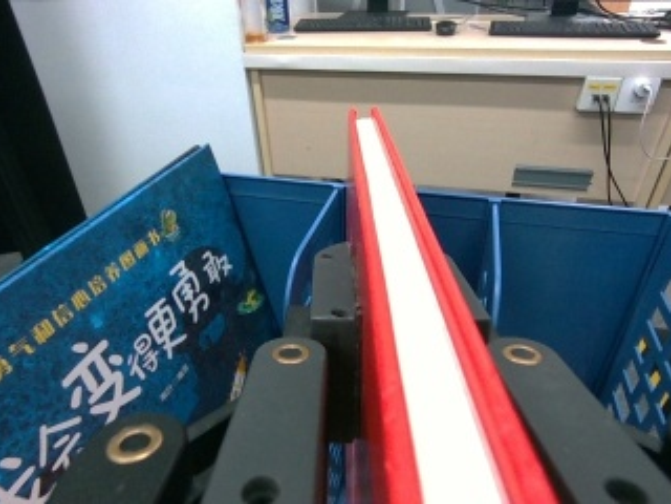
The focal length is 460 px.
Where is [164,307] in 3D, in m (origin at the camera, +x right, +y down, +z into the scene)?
(-0.083, 0.027, 0.222)

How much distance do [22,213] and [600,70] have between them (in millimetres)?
1694

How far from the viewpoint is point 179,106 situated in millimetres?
1457

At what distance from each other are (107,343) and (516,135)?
129.8 cm

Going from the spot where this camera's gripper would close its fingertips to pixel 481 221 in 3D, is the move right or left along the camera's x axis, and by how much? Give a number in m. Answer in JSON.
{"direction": "right", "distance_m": 0.067}

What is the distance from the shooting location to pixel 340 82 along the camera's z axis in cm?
130.8

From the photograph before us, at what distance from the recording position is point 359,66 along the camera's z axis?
1255 mm

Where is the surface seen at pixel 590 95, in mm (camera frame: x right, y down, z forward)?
(653, -400, 1154)

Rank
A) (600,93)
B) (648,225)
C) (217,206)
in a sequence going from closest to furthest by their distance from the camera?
(648,225) → (217,206) → (600,93)

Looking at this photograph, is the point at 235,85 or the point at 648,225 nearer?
the point at 648,225

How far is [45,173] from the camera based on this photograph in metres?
1.392

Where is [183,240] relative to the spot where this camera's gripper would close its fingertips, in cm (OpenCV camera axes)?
(-8.8, -1.2, 12.2)

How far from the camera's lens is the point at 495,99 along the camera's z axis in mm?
1235

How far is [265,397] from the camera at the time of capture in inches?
2.45

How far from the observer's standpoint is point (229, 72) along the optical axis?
1.353 m

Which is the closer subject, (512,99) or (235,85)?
(512,99)

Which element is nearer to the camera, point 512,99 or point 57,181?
point 512,99

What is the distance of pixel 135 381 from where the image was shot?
0.206 meters

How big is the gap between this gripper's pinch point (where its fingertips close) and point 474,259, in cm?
15.5

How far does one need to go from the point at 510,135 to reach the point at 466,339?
1.350 meters

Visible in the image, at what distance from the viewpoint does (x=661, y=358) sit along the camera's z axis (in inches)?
8.18

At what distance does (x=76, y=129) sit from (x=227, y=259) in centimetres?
164.7

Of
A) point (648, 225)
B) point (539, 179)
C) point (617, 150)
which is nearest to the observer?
point (648, 225)

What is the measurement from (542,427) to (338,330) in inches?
1.44

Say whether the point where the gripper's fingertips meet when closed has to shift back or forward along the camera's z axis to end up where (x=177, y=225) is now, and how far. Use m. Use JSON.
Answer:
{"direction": "forward", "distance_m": 0.118}

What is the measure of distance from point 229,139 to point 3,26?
638mm

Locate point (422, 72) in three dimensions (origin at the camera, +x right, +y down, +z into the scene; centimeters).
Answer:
(23.8, -49.0, 124.0)
